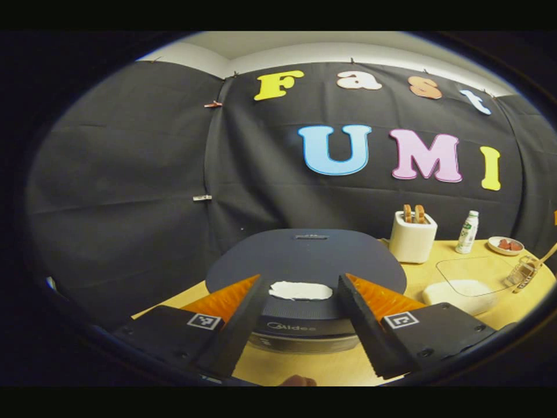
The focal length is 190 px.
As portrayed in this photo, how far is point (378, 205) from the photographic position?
751mm

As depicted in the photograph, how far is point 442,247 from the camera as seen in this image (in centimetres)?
50.1

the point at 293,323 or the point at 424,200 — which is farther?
the point at 424,200

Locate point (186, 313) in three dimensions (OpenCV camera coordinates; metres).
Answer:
(-0.052, 0.063, 0.076)

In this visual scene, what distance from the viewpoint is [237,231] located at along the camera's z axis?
105.0cm

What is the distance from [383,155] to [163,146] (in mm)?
1032

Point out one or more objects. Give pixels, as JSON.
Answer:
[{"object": "closed rice cooker", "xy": [304, 261]}]

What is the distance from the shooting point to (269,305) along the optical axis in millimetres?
136

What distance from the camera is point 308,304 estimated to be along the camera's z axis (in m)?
0.135

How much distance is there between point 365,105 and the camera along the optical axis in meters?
0.649

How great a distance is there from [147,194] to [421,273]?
1.100 metres

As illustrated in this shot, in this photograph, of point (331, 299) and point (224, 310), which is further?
point (331, 299)

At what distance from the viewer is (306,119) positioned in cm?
77.3

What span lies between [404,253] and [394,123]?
63.3 centimetres

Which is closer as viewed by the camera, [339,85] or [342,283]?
[342,283]

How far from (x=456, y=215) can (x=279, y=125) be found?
1.008 m

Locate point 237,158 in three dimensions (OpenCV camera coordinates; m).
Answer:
(-0.226, -0.304, 0.936)

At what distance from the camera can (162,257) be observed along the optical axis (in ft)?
2.490
